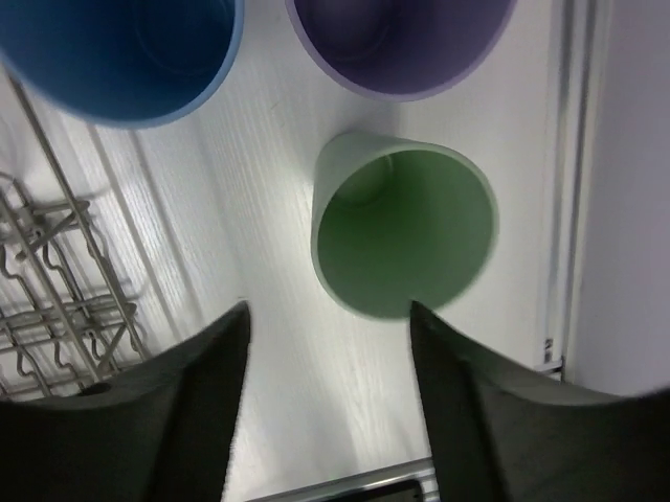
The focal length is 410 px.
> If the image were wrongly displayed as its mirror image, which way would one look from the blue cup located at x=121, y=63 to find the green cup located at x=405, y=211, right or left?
Left.
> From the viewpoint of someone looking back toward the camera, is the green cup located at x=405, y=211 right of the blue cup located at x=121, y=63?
No.
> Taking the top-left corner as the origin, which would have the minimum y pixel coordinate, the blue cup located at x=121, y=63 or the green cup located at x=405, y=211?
The blue cup.
